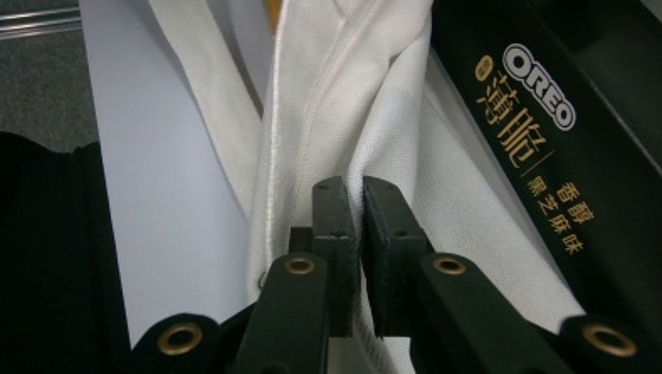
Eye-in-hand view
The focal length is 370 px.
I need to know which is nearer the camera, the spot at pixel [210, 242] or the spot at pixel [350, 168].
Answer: the spot at pixel [350, 168]
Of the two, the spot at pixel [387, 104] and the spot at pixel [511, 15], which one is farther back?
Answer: the spot at pixel [511, 15]
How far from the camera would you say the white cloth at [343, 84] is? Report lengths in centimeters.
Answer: 12.8 centimeters
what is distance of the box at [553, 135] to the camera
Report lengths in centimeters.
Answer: 13.5 centimeters
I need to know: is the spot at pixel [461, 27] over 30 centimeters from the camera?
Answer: no
